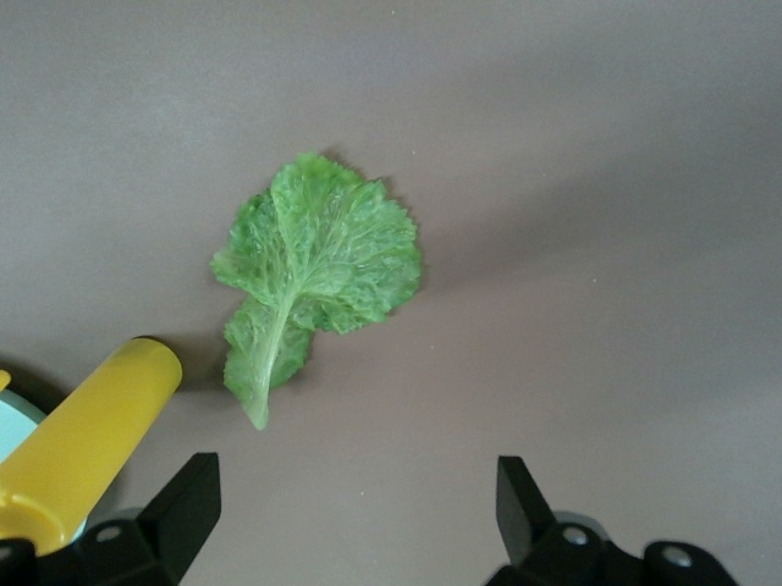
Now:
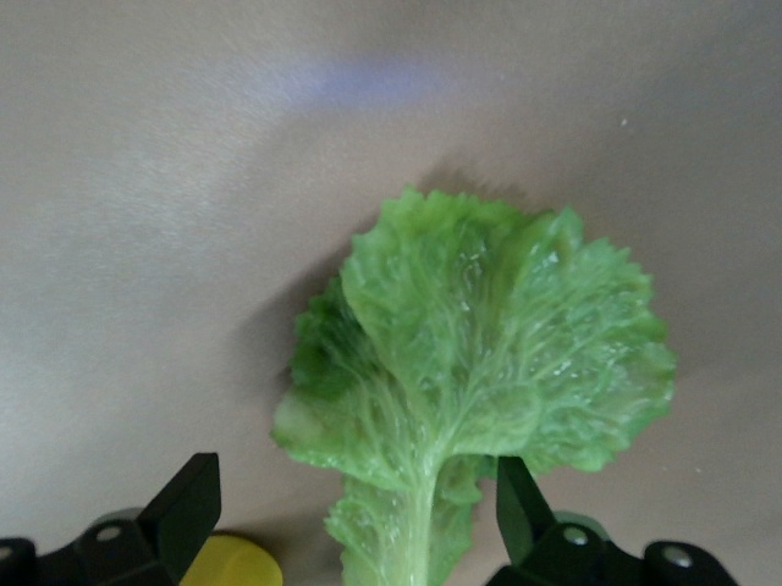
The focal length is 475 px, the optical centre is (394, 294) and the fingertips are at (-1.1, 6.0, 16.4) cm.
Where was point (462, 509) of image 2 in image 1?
[303, 338]
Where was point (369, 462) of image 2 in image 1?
[260, 287]
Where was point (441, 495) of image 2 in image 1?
[293, 318]
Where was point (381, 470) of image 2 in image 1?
[265, 293]
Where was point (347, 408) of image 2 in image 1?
[254, 262]
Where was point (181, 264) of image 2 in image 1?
[185, 160]
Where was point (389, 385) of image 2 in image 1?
[279, 252]
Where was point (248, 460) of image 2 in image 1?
[185, 289]
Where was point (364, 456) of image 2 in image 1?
[258, 284]
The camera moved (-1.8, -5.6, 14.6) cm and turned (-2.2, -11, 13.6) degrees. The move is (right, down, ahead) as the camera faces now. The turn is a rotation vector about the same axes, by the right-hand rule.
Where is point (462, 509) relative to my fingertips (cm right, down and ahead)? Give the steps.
Match in image 1: (303, 338)
Lens distortion: small
Corrected for the turn = (303, 338) rotated by (2.2, 11, -13.6) degrees = (405, 328)
Parallax in y = 328 - 509 = -181 px
Pixels from centre = 328 - 294 = 34 px
Depth = (focal length * move down - pixels from centre * move ahead) / parallax = (475 * (-5.6) - 34 * 14.6) / (-181) = (-2660 - 496.4) / (-181) = -3156.4 / (-181) = 17.4 cm
Right of the camera = (x - centre x) * depth / focal length = (462 - 394) * 17.4 / 475 = 2.5 cm
Down from the camera = (y - centre y) * depth / focal length = (509 - 294) * 17.4 / 475 = 7.9 cm
From the fingertips = (right, down, depth) - fingertips = (2.5, 7.9, 17.4) - (-1.1, 6.0, 16.4) = (3.6, 1.9, 1.0) cm
Would the fingertips close on that exact spot? no
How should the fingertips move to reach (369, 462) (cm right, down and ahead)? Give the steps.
Match in image 1: (260, 287)
Lens distortion: small
Corrected for the turn = (260, 287) rotated by (2.2, 11, -13.6) degrees = (354, 289)
Parallax in y = 289 - 462 = -173 px
Pixels from centre = 289 - 294 = -5 px
Depth = (focal length * move down - pixels from centre * move ahead) / parallax = (475 * (-5.6) - (-5) * 14.6) / (-173) = (-2660 - (-73)) / (-173) = -2587 / (-173) = 15.0 cm
Right of the camera = (x - centre x) * depth / focal length = (369 - 394) * 15.0 / 475 = -0.8 cm
Down from the camera = (y - centre y) * depth / focal length = (462 - 294) * 15.0 / 475 = 5.3 cm
From the fingertips = (right, down, depth) - fingertips = (-0.8, 5.3, 15.0) - (-1.1, 6.0, 16.4) = (0.3, -0.7, -1.4) cm
Would the fingertips close on that exact spot? yes
